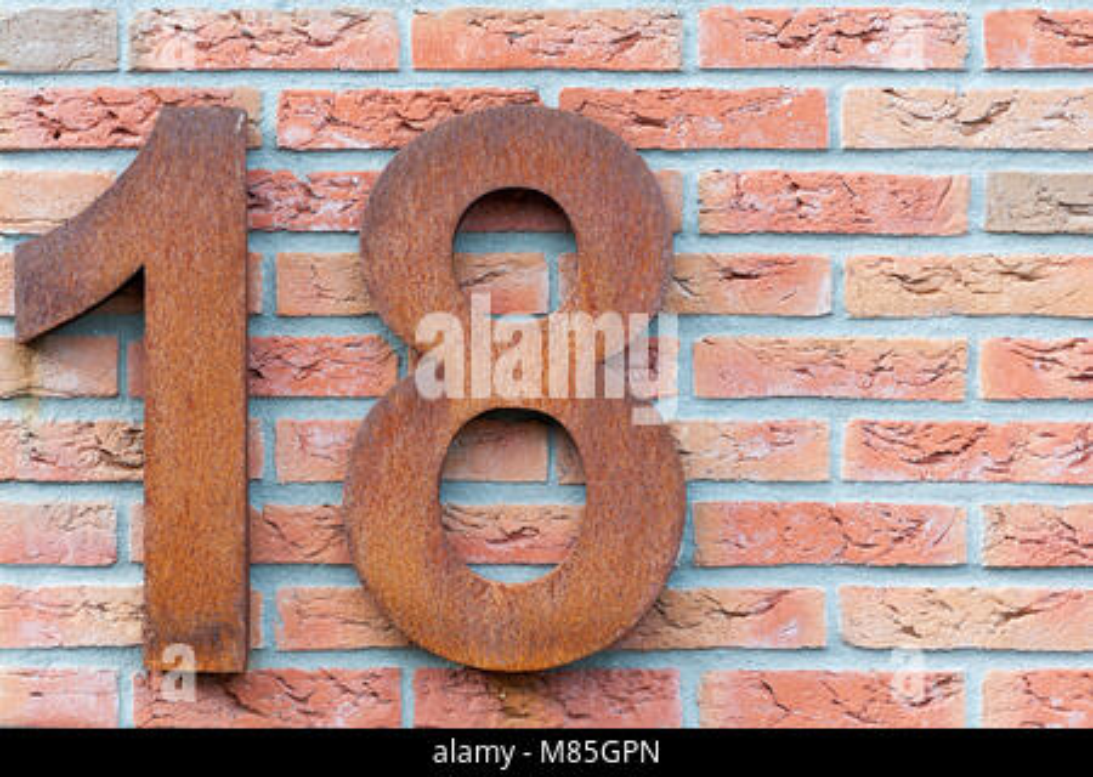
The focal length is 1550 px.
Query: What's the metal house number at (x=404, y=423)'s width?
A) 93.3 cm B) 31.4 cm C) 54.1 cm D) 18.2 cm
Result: C
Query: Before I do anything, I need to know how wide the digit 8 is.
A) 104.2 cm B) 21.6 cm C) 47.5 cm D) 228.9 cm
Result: B
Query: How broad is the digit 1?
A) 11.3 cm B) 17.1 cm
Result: B
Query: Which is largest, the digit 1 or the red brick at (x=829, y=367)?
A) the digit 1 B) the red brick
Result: A
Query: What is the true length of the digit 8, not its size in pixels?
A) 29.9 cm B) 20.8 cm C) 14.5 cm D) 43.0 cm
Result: D
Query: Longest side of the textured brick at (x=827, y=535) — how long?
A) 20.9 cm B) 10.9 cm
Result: A
